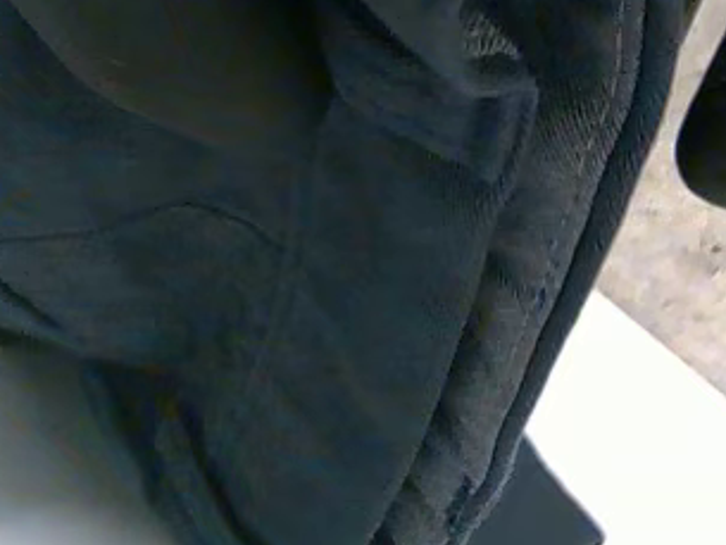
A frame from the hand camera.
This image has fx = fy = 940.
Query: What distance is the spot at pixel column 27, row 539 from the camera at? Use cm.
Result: 26.2 cm
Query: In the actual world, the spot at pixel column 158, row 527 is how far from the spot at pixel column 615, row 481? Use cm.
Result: 25.3 cm
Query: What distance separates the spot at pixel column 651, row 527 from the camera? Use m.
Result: 0.441 m
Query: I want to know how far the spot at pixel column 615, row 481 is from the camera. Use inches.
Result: 18.0 in
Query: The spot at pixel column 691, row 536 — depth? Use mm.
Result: 453 mm
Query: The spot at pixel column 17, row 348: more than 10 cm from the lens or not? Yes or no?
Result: yes
